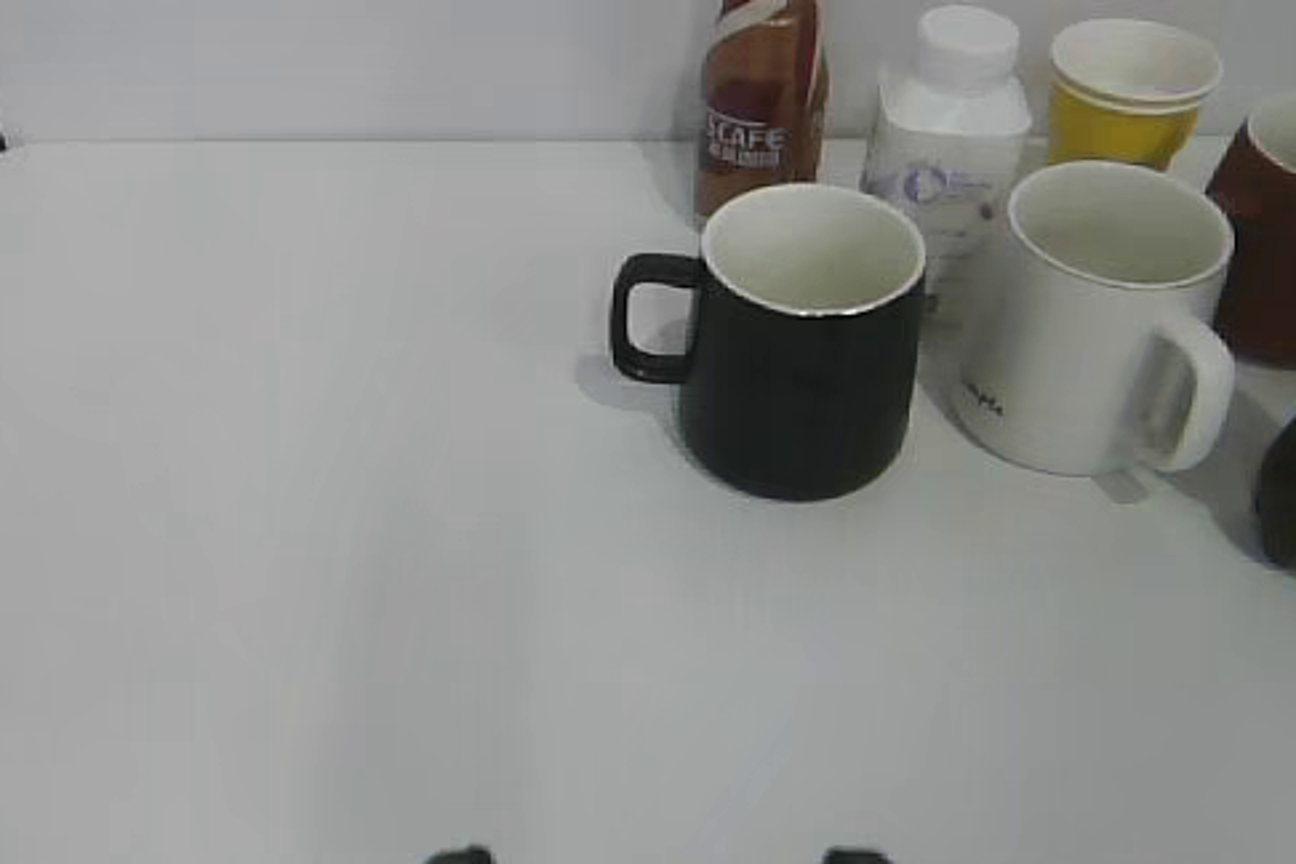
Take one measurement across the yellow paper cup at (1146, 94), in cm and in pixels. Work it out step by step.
Physical size ≈ 6.1 cm
Edges: (1051, 87), (1202, 99)
Size in pixels = √((1202 - 1051)² + (99 - 87)²) = 151 px
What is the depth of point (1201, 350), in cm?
44.4
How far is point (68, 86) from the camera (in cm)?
64.3
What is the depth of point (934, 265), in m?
0.56
